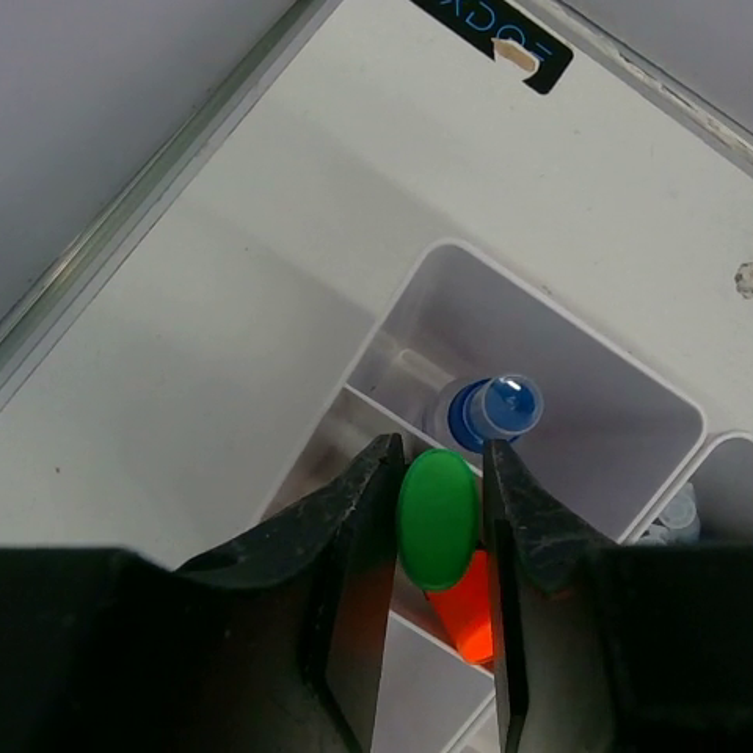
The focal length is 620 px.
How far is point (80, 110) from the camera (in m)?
0.259
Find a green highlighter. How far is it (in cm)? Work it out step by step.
Position in the image: (438, 494)
Opposite edges: (438, 451), (438, 590)
Size in the image = 590 - 451 = 139 px
Real size ≈ 2.8 cm
Depth = focal length · real size / size in the image = 620 · 2.8 / 139 = 12.5 cm
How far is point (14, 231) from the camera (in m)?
0.265
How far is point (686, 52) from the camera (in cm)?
35.0
